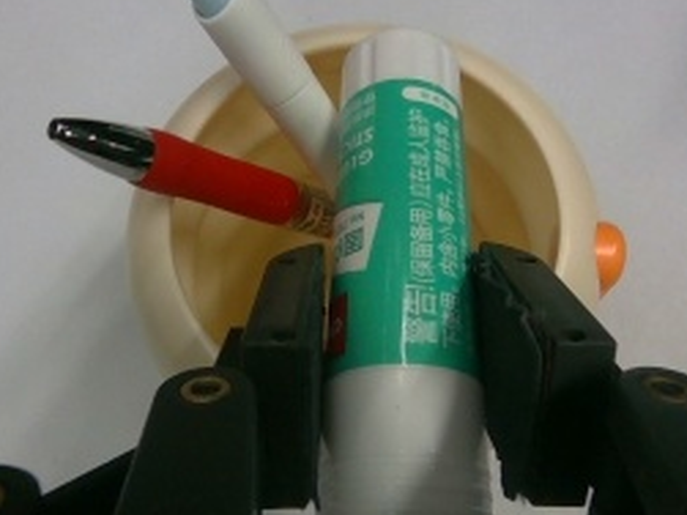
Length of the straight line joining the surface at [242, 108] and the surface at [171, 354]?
5.6 centimetres.
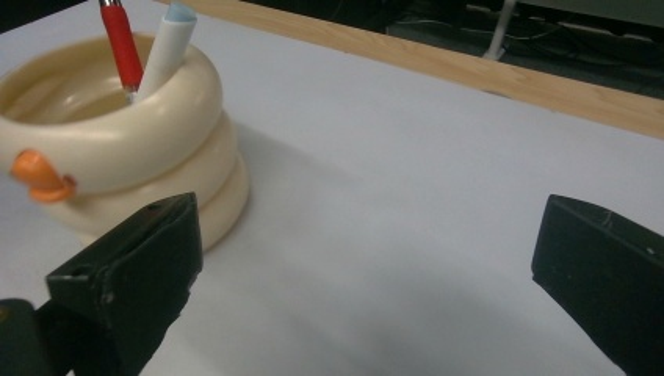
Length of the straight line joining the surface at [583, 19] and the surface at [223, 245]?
206.1 centimetres.
